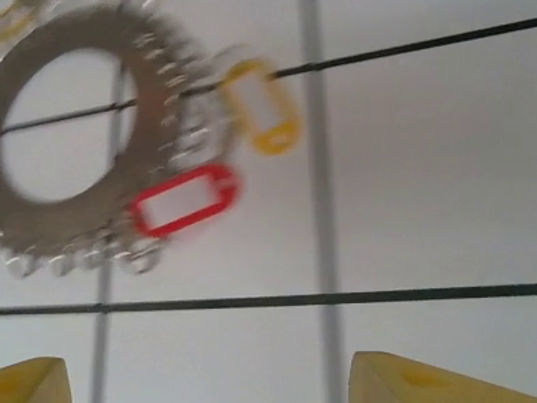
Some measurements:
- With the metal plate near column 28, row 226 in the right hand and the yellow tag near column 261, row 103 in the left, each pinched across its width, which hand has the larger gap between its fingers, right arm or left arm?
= right arm
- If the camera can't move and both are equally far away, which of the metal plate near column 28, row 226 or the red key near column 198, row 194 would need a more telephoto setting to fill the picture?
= the red key
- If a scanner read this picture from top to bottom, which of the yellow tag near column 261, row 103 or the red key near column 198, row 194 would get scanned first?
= the yellow tag
